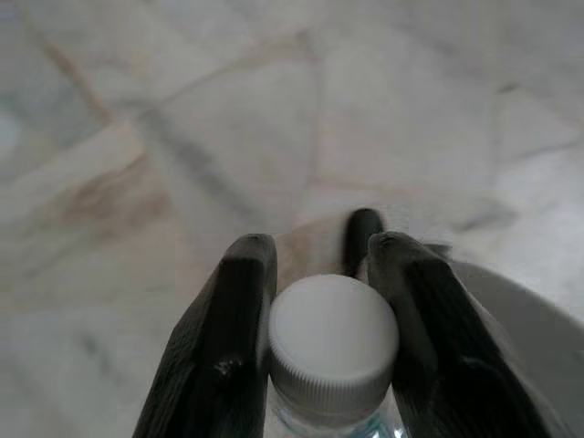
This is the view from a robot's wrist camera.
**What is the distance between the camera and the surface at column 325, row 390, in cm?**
about 6.7cm

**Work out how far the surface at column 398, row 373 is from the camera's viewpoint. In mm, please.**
about 74mm

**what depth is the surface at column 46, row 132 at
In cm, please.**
about 77.1cm

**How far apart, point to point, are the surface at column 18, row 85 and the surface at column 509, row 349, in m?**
about 1.015m

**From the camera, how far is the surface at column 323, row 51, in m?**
about 0.711m

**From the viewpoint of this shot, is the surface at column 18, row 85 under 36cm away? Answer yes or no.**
no

